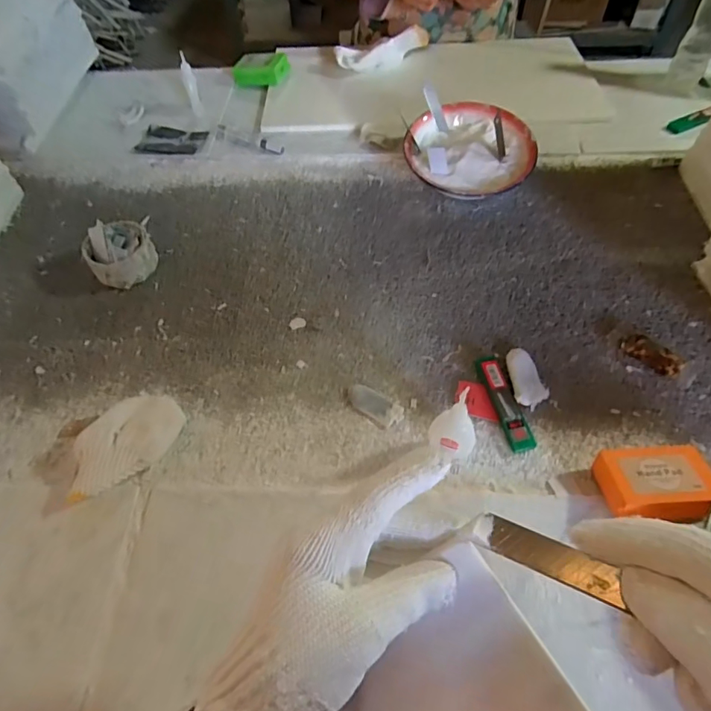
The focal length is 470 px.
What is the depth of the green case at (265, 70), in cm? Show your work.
Endpoints: (232, 72), (290, 68)
Physical size ≈ 11.2 cm
Size in pixels = √((290 − 232)² + (72 − 68)²) = 58 px
Distance from the camera = focal length × physical size ÷ size in pixels = 470 × 11.2 ÷ 58 = 90.8 cm
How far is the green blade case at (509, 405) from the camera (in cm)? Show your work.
Endpoints: (484, 357), (526, 451)
Physical size ≈ 11.3 cm
Size in pixels = √((526 − 484)² + (451 − 357)²) = 103 px
Distance from the camera = focal length × physical size ÷ size in pixels = 470 × 11.3 ÷ 103 = 51.6 cm
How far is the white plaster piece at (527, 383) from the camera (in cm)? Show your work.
Endpoints: (509, 351), (538, 405)
Physical size ≈ 6.9 cm
Size in pixels = √((538 − 509)² + (405 − 351)²) = 61 px
Distance from the camera = focal length × physical size ÷ size in pixels = 470 × 6.9 ÷ 61 = 53.2 cm
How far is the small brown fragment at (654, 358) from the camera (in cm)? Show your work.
Endpoints: (622, 337), (679, 371)
Physical size ≈ 7.8 cm
Size in pixels = √((679 − 622)² + (371 − 337)²) = 66 px
Distance from the camera = focal length × physical size ÷ size in pixels = 470 × 7.8 ÷ 66 = 55.5 cm
